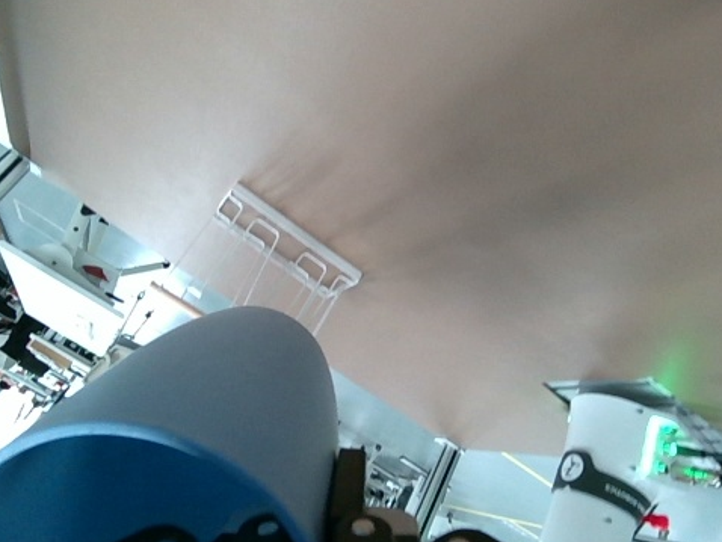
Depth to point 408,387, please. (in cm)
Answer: 123.2 cm from the camera.
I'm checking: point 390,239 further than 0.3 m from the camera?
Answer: yes
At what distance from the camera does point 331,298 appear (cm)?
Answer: I'd say 96.7 cm.
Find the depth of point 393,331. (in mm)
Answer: 1013 mm, roughly.
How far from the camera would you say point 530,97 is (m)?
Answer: I'd estimate 0.463 m.
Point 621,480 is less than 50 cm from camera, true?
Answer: no
